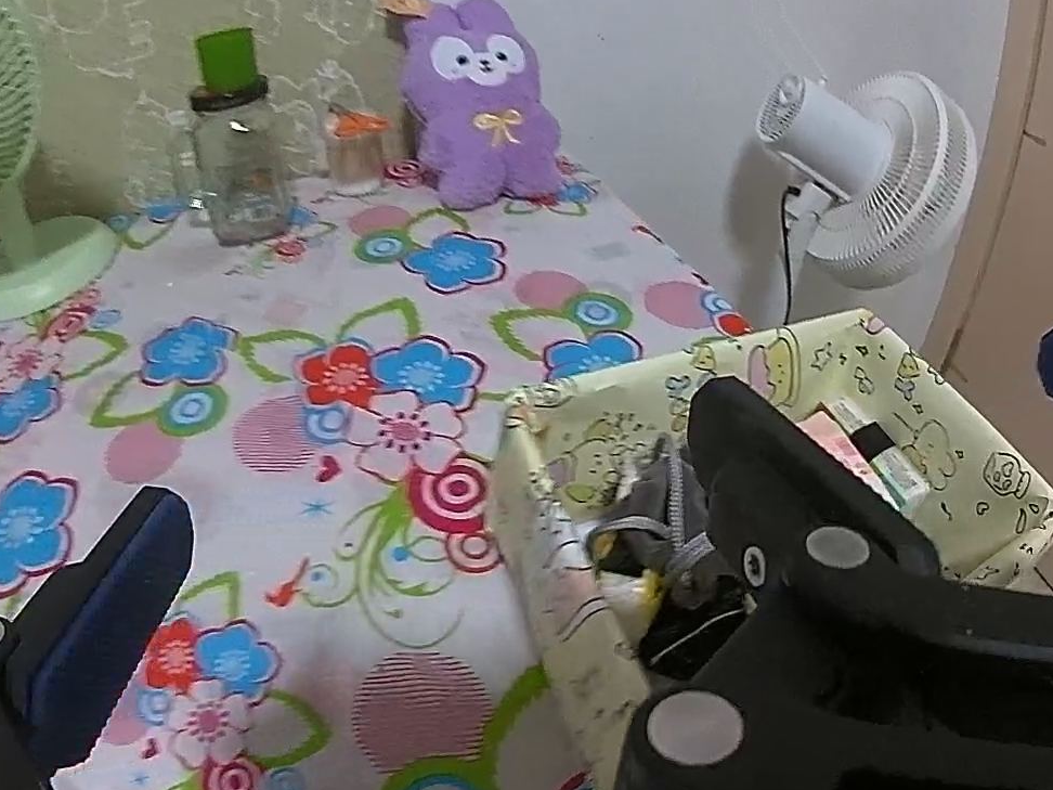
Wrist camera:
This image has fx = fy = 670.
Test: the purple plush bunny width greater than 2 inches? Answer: Yes
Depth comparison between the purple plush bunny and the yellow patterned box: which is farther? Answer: purple plush bunny
